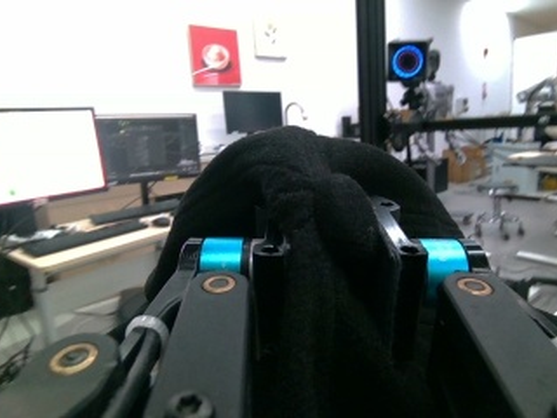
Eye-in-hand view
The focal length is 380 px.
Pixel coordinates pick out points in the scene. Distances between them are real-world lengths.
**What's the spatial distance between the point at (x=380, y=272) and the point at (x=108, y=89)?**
3.07 meters

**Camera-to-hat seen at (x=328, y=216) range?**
0.09 meters

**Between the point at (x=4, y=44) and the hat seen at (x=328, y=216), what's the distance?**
3.03 meters

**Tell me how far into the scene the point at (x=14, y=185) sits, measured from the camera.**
1.44 meters

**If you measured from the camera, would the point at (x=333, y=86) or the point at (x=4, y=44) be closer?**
the point at (x=4, y=44)

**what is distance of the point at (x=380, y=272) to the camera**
0.08 meters

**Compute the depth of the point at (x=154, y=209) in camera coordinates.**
1.84 meters

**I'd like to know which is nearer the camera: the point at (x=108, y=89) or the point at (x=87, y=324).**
the point at (x=87, y=324)

